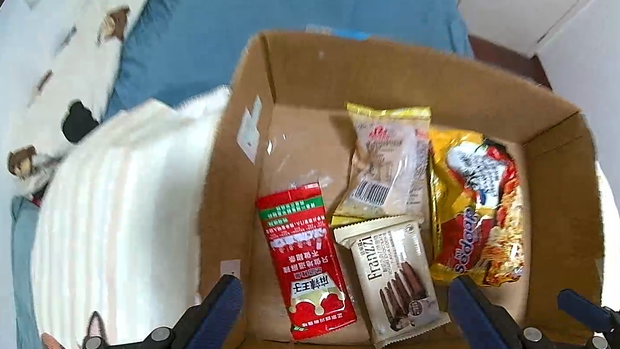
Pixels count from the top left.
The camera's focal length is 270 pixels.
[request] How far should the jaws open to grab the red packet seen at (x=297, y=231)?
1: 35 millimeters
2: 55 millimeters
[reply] 2
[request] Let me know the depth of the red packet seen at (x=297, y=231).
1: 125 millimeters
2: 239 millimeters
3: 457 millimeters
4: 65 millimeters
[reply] 2
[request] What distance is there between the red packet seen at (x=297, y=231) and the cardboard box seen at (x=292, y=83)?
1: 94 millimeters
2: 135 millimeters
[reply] 2
